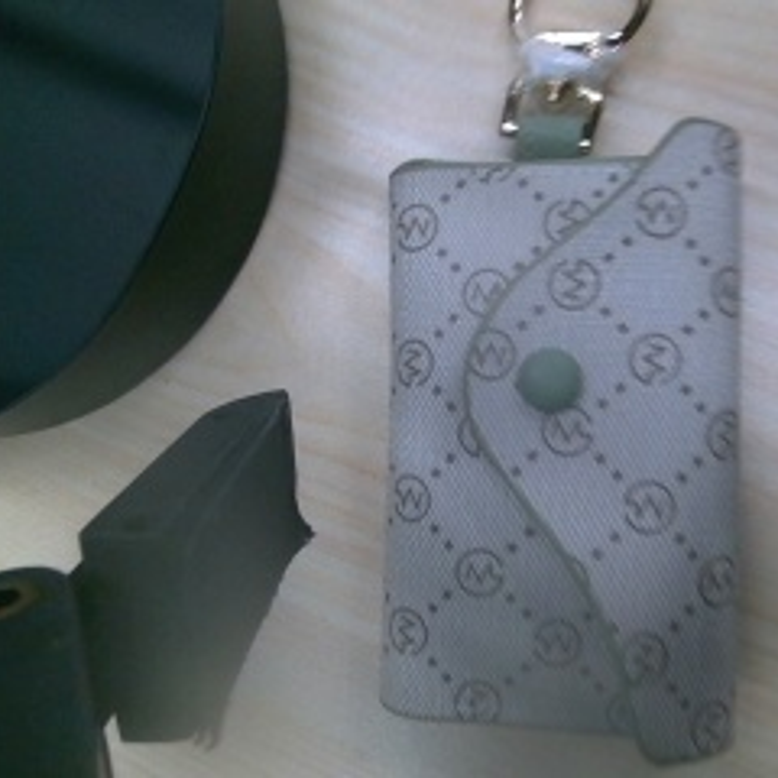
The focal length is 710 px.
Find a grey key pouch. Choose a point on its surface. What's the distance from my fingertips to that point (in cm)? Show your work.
Where the fingertips would meet: pixel (541, 429), depth ~ 11.2 cm
Grey key pouch: pixel (562, 465), depth ~ 11.4 cm
Forward = object depth - fingertip depth = 11.4 - 11.2 = 0.2 cm
Right of the fingertips ~ 0.4 cm
Down from the fingertips ~ 0.6 cm
Total distance = sqrt(forward**2 + right**2 + down**2) = sqrt(0.2**2 + 0.4**2 + 0.6**2) = 0.7 cm
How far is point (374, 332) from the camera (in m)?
0.146
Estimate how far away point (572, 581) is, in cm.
12.0
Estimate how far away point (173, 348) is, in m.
0.148
